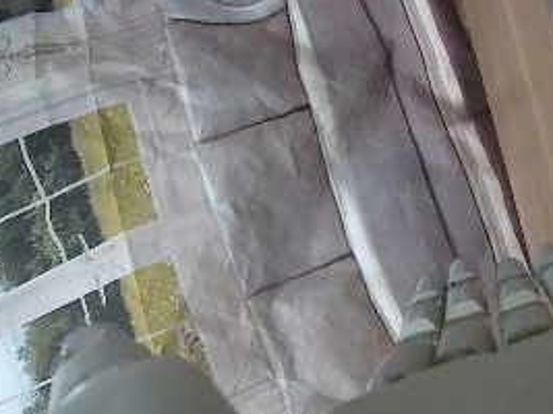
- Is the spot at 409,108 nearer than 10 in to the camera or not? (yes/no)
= no
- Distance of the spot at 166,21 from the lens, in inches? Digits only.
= 28.1
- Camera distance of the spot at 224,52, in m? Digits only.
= 0.674
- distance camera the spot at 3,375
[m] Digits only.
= 0.683
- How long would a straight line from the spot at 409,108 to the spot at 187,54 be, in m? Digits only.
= 0.297
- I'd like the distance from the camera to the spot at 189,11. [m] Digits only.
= 0.716
